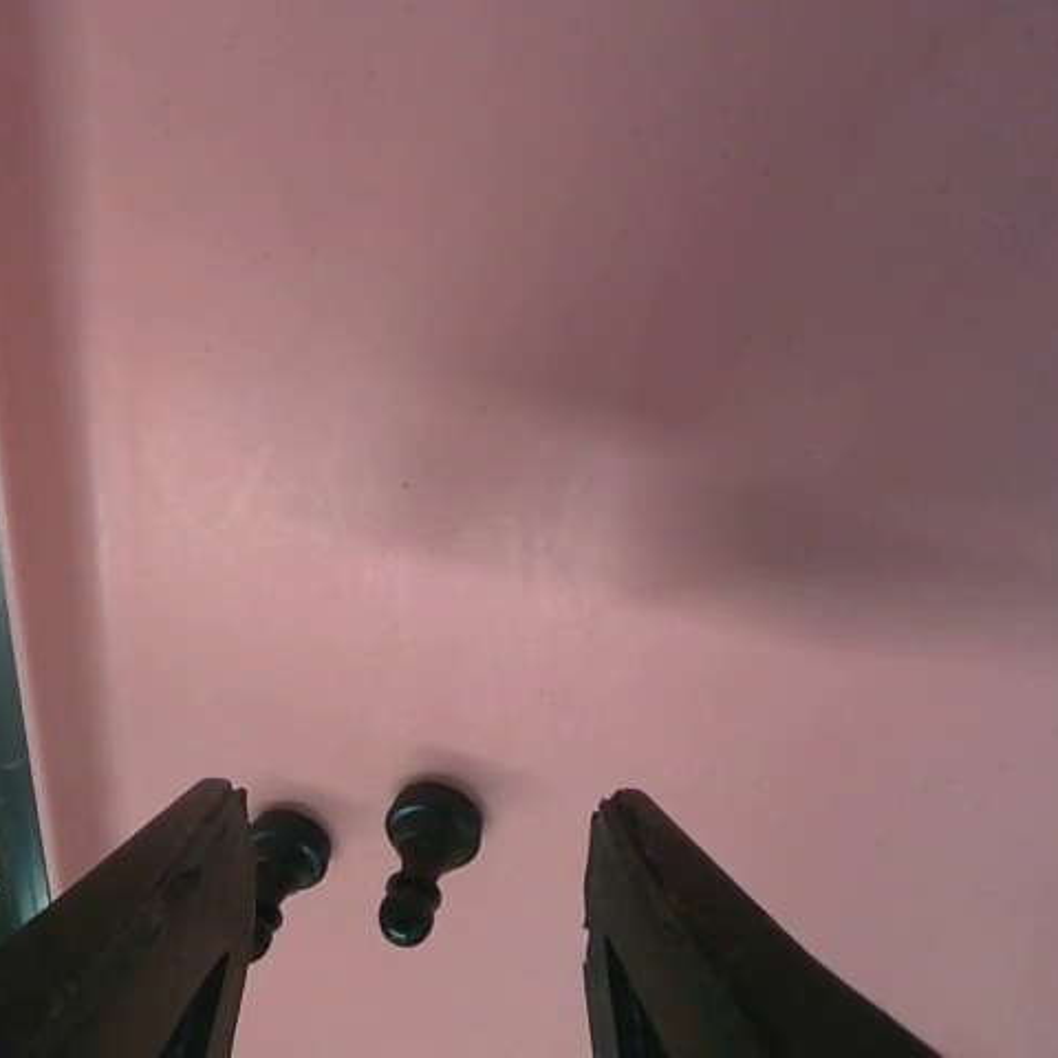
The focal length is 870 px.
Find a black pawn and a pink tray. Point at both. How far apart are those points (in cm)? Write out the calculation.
Black pawn: pixel (433, 821), depth: about 13.6 cm
Pink tray: pixel (556, 402), depth: about 10.5 cm
Offset in the image plane: about 6.3 cm
Depth offset = 13.6 - 10.5 = 3.1 cm
Total distance = sqrt(offset in the image plane^2 + depth offset^2) = sqrt(6.3^2 + 3.1^2) = 7.0 cm
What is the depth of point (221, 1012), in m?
0.08
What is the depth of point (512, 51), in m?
0.09
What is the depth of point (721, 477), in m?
0.10
